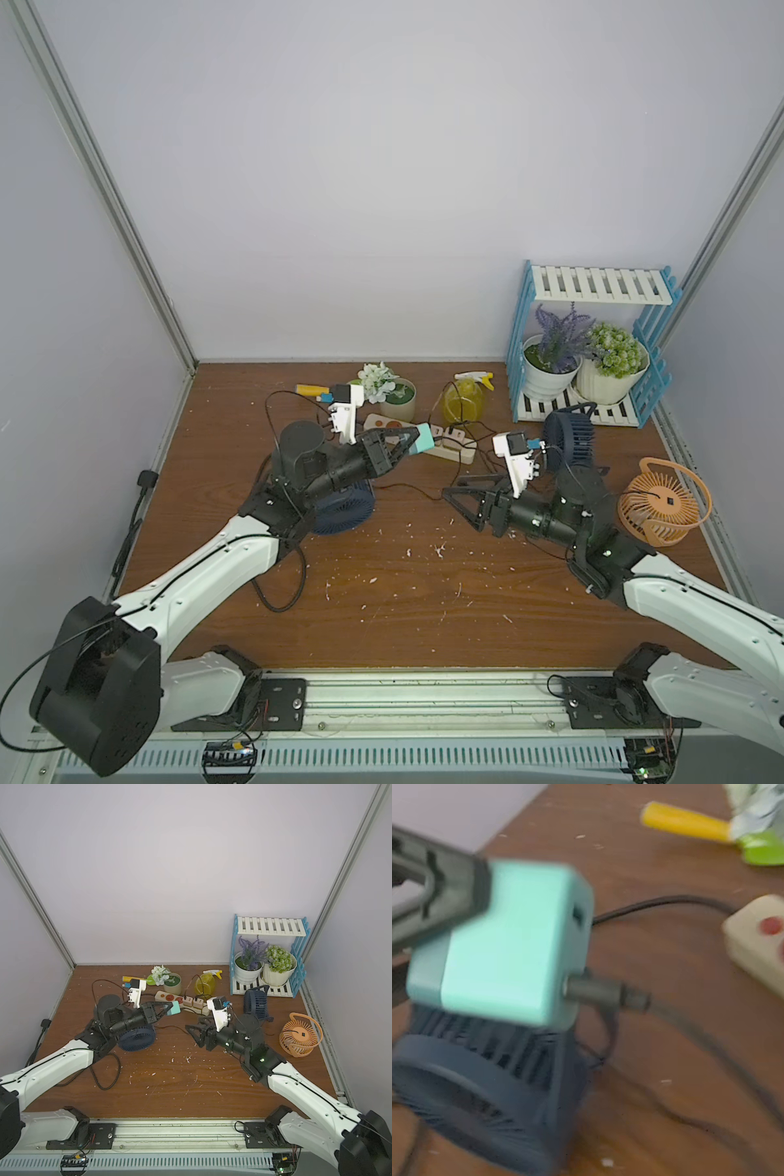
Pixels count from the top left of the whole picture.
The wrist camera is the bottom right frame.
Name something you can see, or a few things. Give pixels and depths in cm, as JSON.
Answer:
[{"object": "power strip", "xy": [754, 929], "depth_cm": 42.1}, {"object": "teal adapter", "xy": [501, 942], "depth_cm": 15.0}]

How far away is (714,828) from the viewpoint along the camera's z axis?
561 mm

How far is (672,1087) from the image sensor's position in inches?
15.56

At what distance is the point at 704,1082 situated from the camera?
390 mm

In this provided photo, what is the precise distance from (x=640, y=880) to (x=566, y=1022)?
430mm

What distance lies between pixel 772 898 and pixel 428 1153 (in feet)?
1.05

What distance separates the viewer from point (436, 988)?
153mm

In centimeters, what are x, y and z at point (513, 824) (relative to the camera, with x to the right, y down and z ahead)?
(-11.4, -21.6, 79.3)

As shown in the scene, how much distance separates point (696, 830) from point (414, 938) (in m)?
0.47

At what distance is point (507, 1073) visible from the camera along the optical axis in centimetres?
31.1

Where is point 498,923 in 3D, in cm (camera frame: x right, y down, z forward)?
(-2.6, -1.5, 15.1)

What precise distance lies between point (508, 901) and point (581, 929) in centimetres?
2.2

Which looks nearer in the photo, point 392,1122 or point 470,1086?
point 470,1086

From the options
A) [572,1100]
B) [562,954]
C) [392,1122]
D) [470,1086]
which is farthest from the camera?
[392,1122]

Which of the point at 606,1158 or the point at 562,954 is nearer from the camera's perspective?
the point at 562,954

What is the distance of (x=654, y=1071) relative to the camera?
41.0 cm

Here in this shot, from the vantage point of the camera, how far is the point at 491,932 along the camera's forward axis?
151 millimetres

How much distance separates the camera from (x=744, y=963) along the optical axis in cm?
42.9
